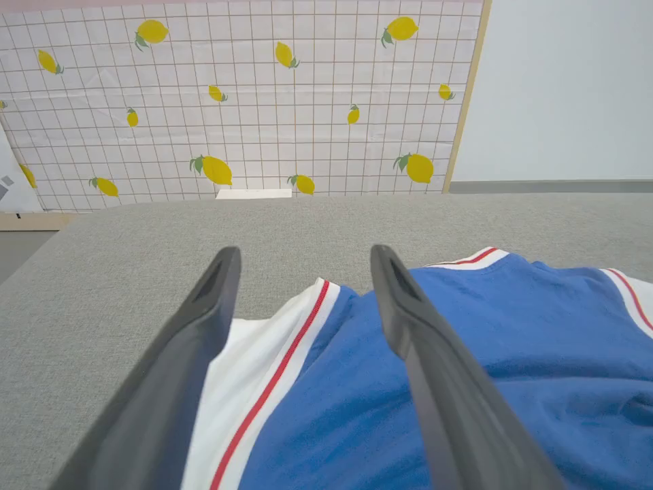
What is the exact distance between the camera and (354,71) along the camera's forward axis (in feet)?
2.407

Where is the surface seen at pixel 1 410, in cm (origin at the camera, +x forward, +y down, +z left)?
(19.6, 11.1, 21.5)

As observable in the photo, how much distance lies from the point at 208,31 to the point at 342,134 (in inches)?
14.52

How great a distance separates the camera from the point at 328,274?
0.306 meters

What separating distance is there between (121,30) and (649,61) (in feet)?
4.479

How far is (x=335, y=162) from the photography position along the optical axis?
0.849 meters

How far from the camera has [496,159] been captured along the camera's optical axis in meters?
1.073

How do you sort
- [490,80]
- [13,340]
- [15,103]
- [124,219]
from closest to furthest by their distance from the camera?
1. [13,340]
2. [124,219]
3. [15,103]
4. [490,80]

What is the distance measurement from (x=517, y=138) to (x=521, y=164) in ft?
0.300

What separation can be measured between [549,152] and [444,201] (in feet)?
2.866

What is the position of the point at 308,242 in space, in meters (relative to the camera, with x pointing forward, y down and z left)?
(0.345, -0.003, 0.019)

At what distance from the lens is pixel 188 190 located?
852 mm

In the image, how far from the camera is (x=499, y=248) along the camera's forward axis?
35.1cm

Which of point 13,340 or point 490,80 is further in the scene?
point 490,80

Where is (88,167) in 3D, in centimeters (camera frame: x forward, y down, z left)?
(79.2, -20.0, 61.5)

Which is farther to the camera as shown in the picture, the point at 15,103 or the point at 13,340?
the point at 15,103

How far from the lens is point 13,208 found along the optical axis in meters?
0.830

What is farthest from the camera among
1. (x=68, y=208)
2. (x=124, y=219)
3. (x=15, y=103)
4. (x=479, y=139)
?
(x=479, y=139)

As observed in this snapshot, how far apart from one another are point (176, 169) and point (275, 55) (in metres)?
0.372

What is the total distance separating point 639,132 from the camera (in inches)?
41.90

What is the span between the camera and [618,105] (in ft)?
3.310

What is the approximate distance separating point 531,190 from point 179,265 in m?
1.170

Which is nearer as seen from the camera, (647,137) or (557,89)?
(557,89)
